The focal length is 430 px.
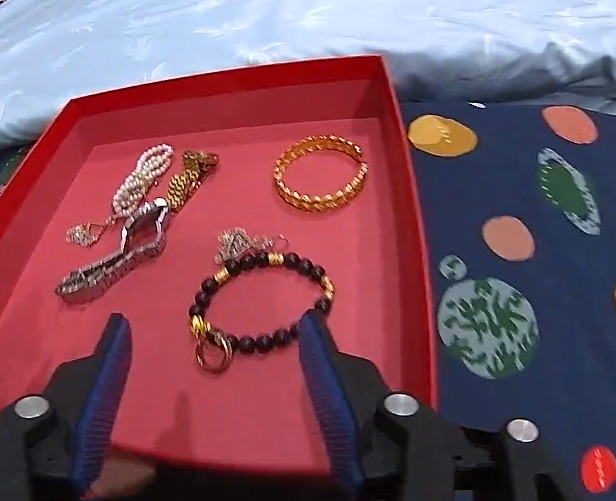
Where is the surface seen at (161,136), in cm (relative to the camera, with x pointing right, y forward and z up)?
(-11.0, 30.4, 8.7)

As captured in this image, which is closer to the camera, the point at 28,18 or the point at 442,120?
the point at 442,120

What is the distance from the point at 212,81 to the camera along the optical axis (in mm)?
273

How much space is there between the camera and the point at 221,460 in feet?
0.53

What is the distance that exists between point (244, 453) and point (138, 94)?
251 millimetres

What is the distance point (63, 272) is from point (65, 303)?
2.6 centimetres

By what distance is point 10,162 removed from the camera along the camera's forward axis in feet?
1.09

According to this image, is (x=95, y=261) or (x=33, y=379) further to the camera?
(x=95, y=261)

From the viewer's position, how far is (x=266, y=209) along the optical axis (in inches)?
9.77

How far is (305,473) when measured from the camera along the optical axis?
4.64 inches

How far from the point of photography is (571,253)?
20.5cm

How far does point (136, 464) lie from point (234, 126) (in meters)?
0.23

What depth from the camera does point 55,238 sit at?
253 millimetres

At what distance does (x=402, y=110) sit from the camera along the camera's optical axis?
0.966ft

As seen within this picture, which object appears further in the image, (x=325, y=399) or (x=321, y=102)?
(x=321, y=102)

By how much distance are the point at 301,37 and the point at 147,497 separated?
319 mm

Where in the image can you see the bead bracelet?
(259, 302)

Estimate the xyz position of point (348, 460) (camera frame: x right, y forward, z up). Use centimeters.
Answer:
(0.9, 7.5, -4.0)
